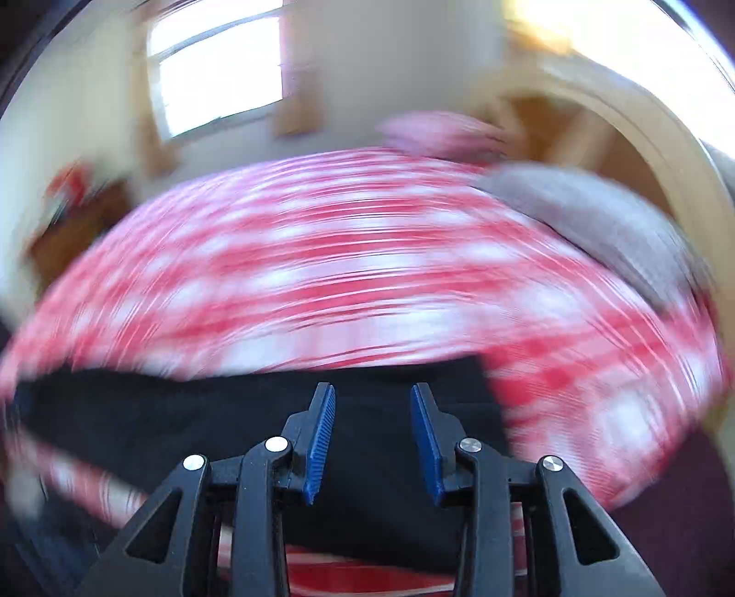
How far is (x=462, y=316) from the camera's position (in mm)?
279

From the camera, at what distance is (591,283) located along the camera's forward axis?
0.295 m

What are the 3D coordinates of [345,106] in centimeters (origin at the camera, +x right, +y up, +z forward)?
(-18.9, 165.2, 176.9)

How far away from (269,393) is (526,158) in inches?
48.72

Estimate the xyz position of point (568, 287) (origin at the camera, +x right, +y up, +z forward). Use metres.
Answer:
(0.254, 0.037, 0.294)

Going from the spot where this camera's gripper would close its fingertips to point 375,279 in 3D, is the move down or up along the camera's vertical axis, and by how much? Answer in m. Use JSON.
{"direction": "up", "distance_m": 0.086}

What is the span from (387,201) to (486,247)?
0.293m

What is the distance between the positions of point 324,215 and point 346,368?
0.449 meters

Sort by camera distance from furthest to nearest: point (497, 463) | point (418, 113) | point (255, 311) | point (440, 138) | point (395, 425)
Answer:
point (418, 113) → point (440, 138) → point (255, 311) → point (395, 425) → point (497, 463)

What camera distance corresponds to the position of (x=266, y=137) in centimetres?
186.3

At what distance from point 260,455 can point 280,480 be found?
0.035 ft

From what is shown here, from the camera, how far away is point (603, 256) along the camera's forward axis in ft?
1.170

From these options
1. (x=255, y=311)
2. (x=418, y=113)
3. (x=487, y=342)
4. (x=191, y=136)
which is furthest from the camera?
(x=191, y=136)

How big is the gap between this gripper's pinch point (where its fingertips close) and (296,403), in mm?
112

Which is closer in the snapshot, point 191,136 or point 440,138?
point 440,138

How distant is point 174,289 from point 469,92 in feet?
5.469

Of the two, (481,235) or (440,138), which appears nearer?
(481,235)

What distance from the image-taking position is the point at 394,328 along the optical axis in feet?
0.915

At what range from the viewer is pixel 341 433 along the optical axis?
190 millimetres

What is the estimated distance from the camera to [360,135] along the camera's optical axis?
1.945 metres

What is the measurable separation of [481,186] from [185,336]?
77.2cm

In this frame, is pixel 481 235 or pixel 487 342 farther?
pixel 481 235

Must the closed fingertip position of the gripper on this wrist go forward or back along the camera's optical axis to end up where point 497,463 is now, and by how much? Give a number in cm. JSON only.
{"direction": "back", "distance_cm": 6.2}

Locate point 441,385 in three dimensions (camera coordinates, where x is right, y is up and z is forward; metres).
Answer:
(0.056, -0.054, 0.213)

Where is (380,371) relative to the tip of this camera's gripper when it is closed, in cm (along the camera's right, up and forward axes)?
(0.8, -0.9, 10.6)

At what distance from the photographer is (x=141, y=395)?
0.236 m

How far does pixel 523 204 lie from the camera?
559mm
